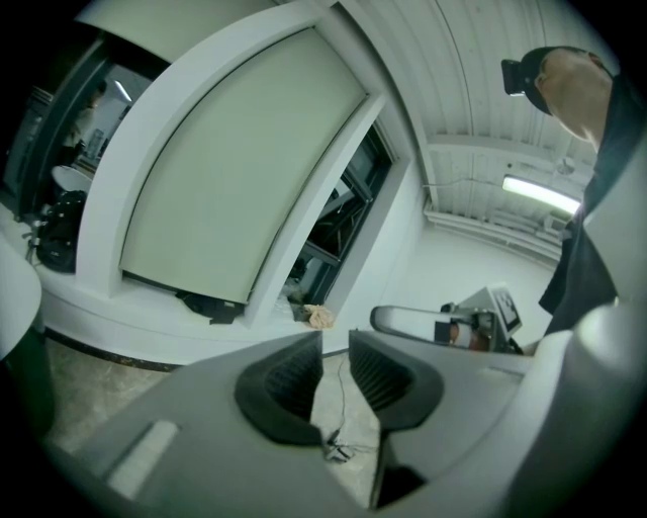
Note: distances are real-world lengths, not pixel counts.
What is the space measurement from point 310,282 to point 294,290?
23.3cm

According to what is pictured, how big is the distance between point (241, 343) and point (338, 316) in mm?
909

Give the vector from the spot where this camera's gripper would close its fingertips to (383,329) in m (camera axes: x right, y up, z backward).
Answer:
(0.046, -0.018, -0.028)

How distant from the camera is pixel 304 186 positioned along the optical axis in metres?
0.928

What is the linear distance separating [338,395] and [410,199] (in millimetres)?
2266

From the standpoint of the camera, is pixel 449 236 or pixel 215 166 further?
pixel 449 236

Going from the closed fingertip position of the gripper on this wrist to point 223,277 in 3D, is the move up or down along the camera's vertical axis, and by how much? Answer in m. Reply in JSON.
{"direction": "down", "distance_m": 0.061}

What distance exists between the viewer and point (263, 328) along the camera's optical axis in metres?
0.900

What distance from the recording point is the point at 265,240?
34.27 inches

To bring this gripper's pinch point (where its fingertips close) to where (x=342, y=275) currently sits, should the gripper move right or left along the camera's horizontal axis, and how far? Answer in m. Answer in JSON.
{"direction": "right", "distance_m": 0.128}

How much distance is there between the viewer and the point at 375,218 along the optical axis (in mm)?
1505

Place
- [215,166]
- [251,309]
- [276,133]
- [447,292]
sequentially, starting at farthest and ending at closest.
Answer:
[447,292] > [251,309] > [276,133] > [215,166]

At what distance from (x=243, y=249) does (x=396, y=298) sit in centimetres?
240.8

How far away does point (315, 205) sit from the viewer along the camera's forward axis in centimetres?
86.1

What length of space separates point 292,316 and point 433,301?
2112 mm

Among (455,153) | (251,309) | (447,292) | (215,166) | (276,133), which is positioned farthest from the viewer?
(447,292)

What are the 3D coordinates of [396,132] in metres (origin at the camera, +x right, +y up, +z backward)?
(0.710, 1.312, -1.246)

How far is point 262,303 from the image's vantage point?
82.3 centimetres

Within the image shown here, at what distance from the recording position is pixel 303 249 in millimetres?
1242

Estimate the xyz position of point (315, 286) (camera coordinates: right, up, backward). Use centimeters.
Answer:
(-14.2, -32.6, -165.3)

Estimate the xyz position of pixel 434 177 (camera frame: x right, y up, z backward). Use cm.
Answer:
(137.2, 104.1, -161.7)

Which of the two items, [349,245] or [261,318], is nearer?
[261,318]

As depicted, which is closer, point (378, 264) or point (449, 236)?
point (378, 264)

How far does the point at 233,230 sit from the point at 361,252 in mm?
1125

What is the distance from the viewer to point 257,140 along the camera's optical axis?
0.636m

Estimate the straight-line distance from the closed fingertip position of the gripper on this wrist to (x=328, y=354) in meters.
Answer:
1.739

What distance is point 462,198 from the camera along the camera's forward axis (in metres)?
1.796
